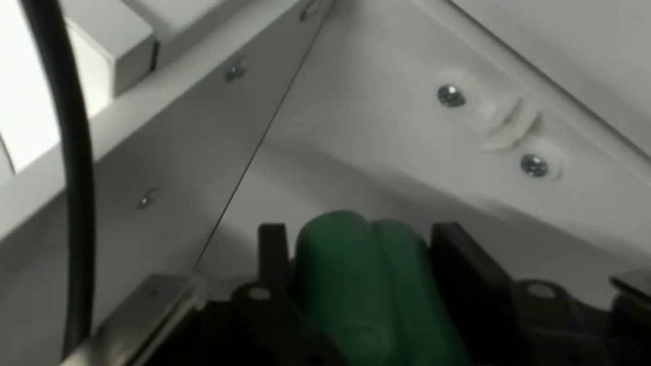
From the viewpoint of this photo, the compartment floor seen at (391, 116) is 21 centimetres away.
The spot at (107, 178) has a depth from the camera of 14 centimetres.
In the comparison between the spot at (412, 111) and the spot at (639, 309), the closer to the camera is the spot at (639, 309).
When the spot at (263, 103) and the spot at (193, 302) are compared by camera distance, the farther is the spot at (263, 103).
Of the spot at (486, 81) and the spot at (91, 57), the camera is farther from the spot at (486, 81).
